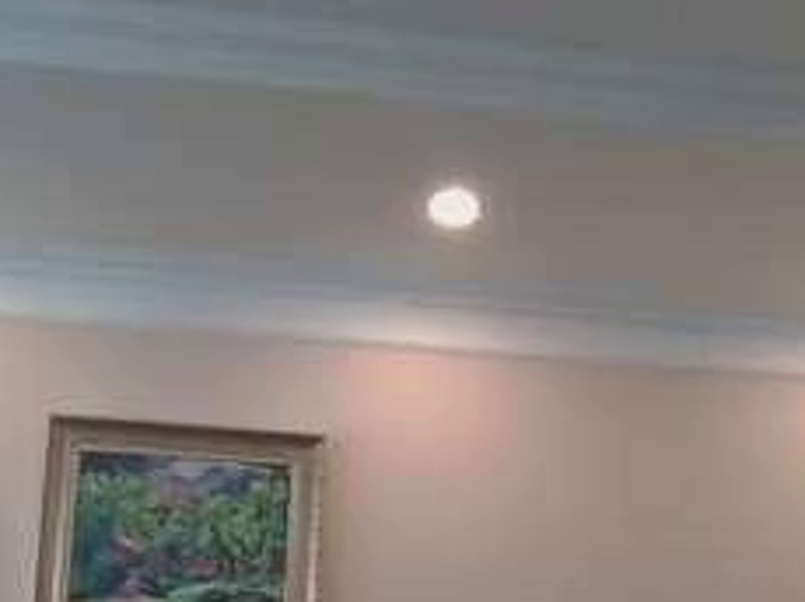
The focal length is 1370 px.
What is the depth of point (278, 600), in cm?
381.6
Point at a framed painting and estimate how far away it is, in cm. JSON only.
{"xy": [176, 537], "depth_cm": 382.0}
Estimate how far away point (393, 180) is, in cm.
355.0
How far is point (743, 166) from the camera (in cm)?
343.4
